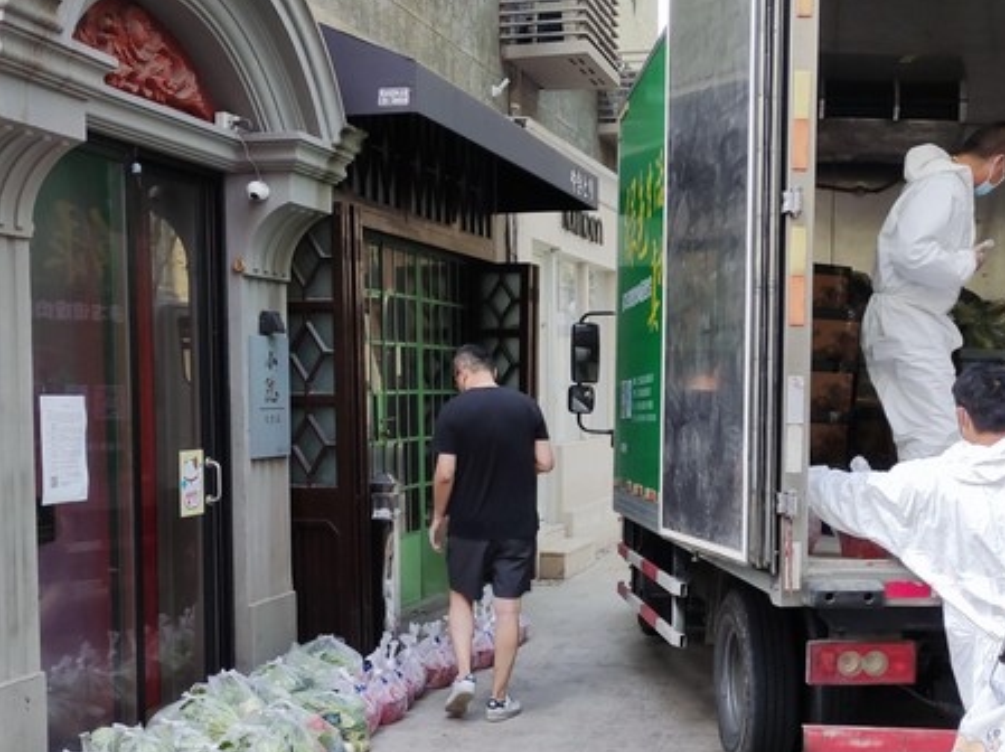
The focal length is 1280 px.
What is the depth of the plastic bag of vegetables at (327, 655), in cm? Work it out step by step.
Edges: (300, 644), (363, 671)
Actual size ≈ 36.3 cm
Size in the image = √((363 - 300)² + (671 - 644)²) = 69 px
Depth = focal length · actual size / size in the image = 1280 · 36.3 / 69 = 673.4 cm
